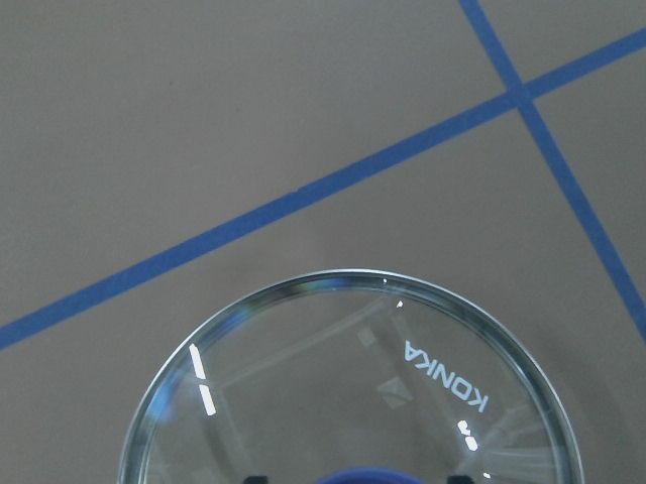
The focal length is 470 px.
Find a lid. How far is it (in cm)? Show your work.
Position in the image: (337, 377)
Endpoints: (155, 377), (545, 377)
Apparent size = 545 - 155 = 390 px
Physical size: about 16.7 cm
Distance from the camera = focal length * physical size / apparent size = 470 * 16.7 / 390 = 20.1 cm
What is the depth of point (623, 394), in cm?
24.4
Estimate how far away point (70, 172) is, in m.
0.23
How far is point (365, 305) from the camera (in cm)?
21.8
